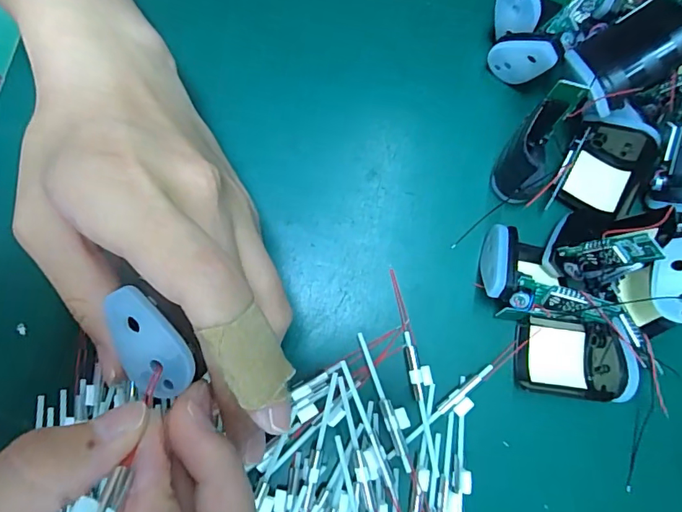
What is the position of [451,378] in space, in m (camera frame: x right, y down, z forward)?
(0.049, 0.054, 0.210)

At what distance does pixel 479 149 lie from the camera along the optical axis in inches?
9.27

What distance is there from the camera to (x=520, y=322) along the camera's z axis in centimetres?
21.4

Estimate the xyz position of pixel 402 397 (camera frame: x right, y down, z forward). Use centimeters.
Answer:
(2.8, 6.3, 21.0)

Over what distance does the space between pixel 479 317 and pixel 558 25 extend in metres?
0.136

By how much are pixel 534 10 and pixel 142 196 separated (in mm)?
192

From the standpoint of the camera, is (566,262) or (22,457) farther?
(566,262)

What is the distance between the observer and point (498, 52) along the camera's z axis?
22.8 centimetres

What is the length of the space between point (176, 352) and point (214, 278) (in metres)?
0.040

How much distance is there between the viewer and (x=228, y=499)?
125mm

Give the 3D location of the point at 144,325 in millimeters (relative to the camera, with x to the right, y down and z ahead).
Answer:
(-58, 20, 140)

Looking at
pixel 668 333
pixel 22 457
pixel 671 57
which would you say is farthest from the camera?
pixel 668 333

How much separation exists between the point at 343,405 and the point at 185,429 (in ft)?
0.283

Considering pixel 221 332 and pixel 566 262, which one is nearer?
pixel 221 332

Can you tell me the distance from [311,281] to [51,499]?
133mm

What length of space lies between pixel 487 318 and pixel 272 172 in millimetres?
127

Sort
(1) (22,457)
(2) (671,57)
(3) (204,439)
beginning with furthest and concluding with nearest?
1. (2) (671,57)
2. (3) (204,439)
3. (1) (22,457)

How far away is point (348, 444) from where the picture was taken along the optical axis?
0.654 ft

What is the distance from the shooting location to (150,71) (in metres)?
0.175

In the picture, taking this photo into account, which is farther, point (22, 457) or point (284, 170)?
point (284, 170)

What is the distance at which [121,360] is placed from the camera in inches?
5.66

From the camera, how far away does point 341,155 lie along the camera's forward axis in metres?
0.240

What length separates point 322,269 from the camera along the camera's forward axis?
0.732ft
